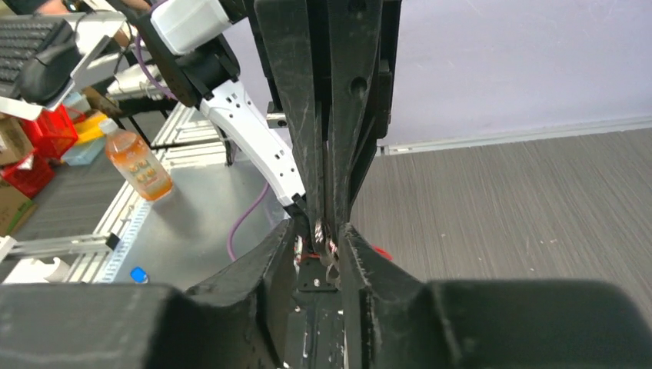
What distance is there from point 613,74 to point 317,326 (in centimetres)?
74.5

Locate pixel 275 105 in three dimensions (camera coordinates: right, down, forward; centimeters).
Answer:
(-2.9, -5.2, 20.7)

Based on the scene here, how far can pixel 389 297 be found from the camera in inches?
2.67

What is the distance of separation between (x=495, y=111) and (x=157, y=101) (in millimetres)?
1163

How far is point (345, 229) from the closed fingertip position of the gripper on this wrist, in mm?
22

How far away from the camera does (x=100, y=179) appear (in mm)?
2313

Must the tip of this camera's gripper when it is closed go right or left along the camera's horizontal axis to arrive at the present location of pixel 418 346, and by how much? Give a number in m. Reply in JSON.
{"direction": "right", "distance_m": 0.016}

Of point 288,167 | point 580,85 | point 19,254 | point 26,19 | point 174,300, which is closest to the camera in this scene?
point 174,300

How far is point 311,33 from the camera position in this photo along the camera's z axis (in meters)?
0.14

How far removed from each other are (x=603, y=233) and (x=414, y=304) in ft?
2.10

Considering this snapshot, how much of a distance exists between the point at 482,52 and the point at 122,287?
746 millimetres

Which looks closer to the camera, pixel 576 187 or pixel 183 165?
pixel 576 187

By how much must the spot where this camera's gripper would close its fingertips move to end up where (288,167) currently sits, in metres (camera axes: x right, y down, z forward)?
(-0.046, -0.049, 0.337)

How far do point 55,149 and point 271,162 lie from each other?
2.81m

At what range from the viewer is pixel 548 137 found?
0.68 metres

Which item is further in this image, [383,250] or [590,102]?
[590,102]

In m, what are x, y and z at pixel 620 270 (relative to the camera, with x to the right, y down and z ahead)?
(0.429, 0.119, 0.474)

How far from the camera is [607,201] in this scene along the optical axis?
0.55 m

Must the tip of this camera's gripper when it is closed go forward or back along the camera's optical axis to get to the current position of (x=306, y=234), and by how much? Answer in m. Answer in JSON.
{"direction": "forward", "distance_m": 0.365}

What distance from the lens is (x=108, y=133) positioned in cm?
68.1

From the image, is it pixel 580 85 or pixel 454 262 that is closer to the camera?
pixel 454 262

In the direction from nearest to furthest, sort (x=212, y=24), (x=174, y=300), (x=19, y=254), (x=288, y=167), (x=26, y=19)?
(x=174, y=300) → (x=212, y=24) → (x=288, y=167) → (x=26, y=19) → (x=19, y=254)

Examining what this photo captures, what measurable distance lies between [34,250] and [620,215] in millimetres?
1143

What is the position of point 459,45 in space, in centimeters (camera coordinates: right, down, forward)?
(26.5, -27.5, 63.6)

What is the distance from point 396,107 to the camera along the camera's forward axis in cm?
75.2

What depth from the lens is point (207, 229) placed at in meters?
0.69

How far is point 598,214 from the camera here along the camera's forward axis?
54.0cm
